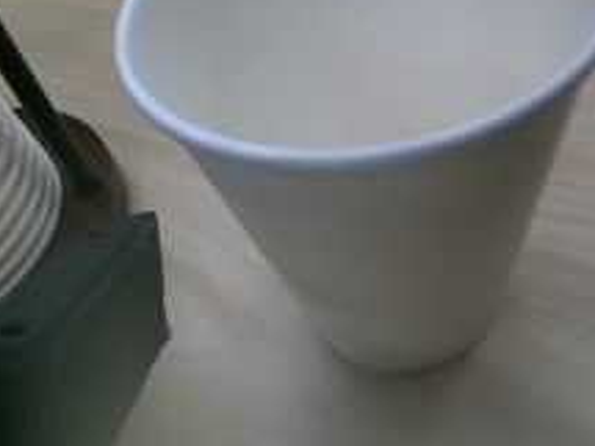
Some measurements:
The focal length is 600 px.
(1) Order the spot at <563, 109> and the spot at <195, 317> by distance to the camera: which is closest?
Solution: the spot at <563, 109>
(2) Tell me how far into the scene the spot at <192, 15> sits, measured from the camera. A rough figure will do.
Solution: around 11 cm
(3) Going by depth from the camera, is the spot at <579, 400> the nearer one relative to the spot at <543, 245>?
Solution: yep
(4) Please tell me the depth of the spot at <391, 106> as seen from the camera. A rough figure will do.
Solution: around 14 cm
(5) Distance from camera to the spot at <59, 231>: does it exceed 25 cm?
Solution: nope
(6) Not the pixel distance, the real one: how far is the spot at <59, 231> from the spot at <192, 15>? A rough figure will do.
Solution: around 10 cm
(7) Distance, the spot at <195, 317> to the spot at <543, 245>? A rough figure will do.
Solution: around 10 cm
